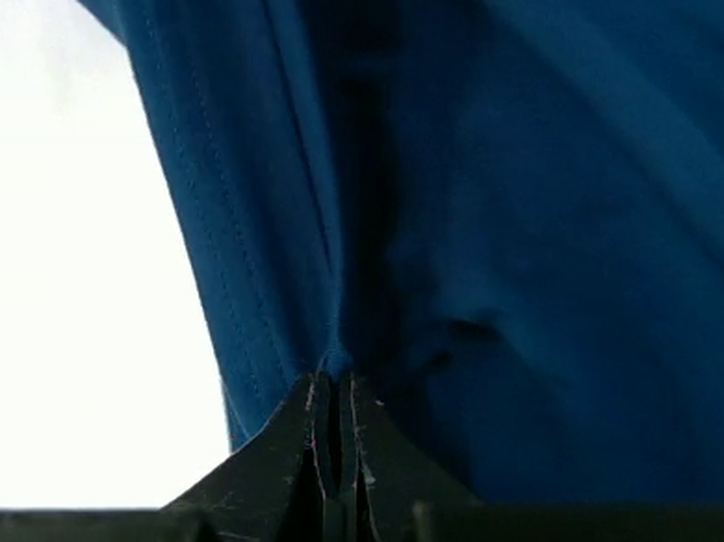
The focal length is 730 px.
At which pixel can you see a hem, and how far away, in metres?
(232, 201), 0.163 metres

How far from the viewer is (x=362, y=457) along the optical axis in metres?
0.096

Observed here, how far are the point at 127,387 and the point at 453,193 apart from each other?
0.146 meters

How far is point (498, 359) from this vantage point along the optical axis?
0.155m

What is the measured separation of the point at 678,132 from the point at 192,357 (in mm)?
157

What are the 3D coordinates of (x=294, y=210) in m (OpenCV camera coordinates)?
(-0.016, -0.014, 0.168)

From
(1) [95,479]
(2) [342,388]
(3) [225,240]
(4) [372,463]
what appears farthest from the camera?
(1) [95,479]

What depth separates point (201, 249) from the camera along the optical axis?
6.52 inches

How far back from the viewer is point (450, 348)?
16.1cm

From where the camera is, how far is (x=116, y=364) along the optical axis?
256mm

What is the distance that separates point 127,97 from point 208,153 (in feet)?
0.387

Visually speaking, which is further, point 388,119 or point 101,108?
point 101,108

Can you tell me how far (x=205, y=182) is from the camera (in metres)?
0.164

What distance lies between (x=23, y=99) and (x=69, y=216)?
0.069 m

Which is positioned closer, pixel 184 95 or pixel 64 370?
pixel 184 95

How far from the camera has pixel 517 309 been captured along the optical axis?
152 millimetres

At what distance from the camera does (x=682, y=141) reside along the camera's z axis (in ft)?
0.440

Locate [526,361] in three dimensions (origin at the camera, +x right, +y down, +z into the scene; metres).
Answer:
(0.033, 0.018, 0.149)
